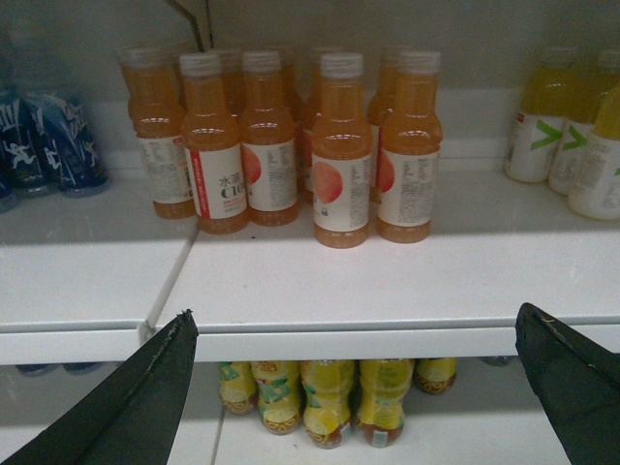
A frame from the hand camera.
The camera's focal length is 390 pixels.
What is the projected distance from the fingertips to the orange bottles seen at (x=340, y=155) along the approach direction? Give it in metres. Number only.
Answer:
0.298
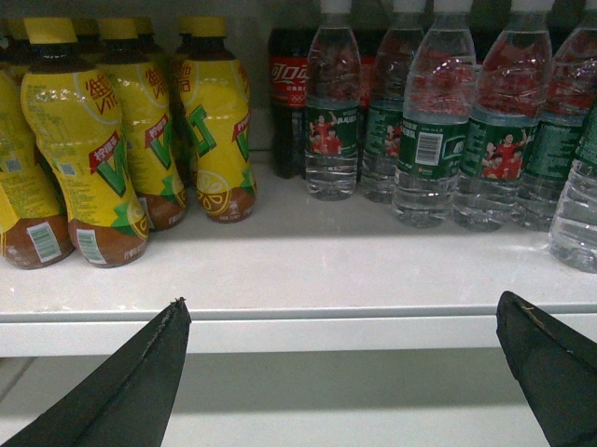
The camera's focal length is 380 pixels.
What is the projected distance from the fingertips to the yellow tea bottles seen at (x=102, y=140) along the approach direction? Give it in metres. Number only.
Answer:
0.215
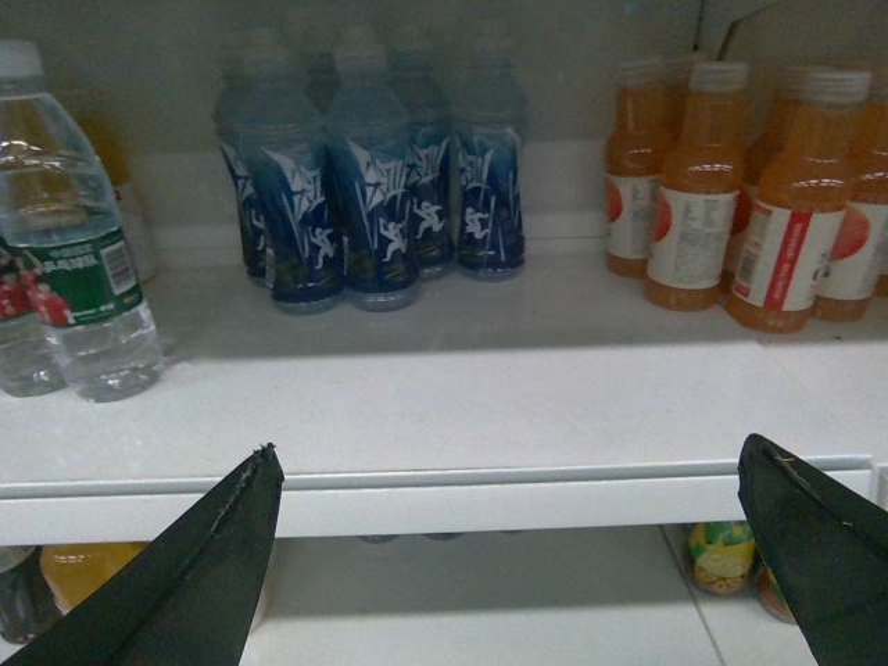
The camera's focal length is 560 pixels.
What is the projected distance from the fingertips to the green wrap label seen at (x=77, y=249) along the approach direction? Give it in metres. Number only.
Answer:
0.246
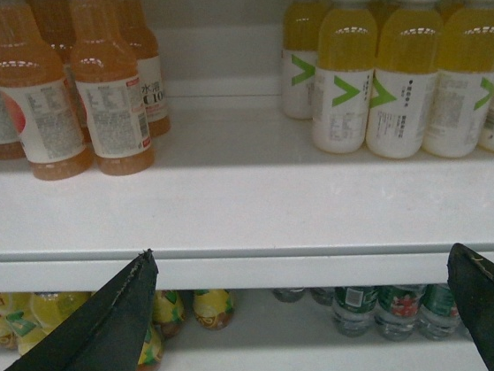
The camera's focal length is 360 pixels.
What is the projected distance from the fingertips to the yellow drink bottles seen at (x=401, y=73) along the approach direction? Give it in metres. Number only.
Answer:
0.302
